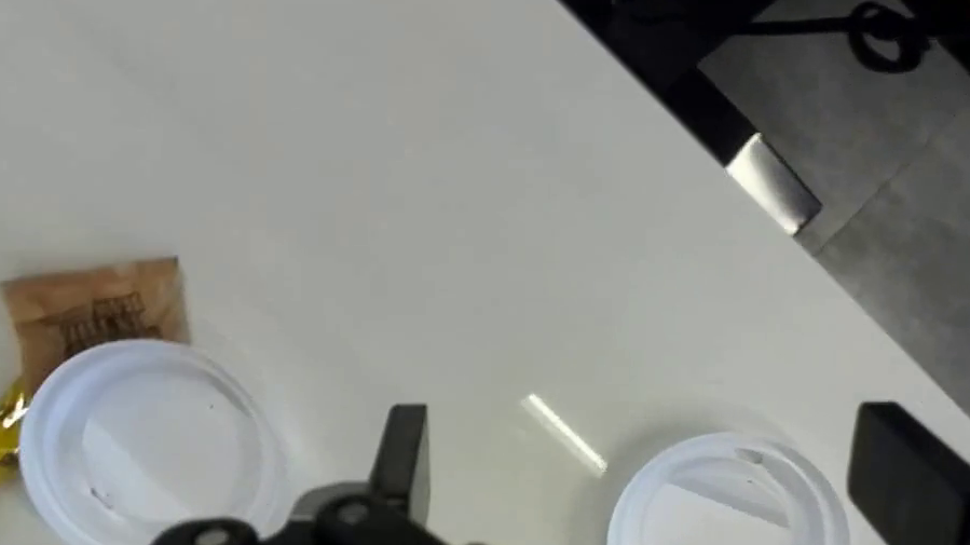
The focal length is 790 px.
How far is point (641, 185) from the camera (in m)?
0.302
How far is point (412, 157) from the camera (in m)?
0.300
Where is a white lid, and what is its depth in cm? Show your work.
Position in the image: (152, 454)
Edge pixels: (27, 486), (262, 415)
Span in the image = sqrt((262 - 27)**2 + (486 - 415)**2) = 245 px
Actual span ~ 8.7 cm
Depth = focal length * actual span / span in the image = 790 * 8.7 / 245 = 28.1 cm
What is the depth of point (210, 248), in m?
0.303
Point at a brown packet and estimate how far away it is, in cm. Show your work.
Position in the image: (85, 309)
Edge pixels: (17, 338), (182, 299)
Span in the image = sqrt((182 - 17)**2 + (338 - 299)**2) = 170 px
Actual span ~ 6.0 cm
Depth = focal length * actual span / span in the image = 790 * 6.0 / 170 = 27.9 cm
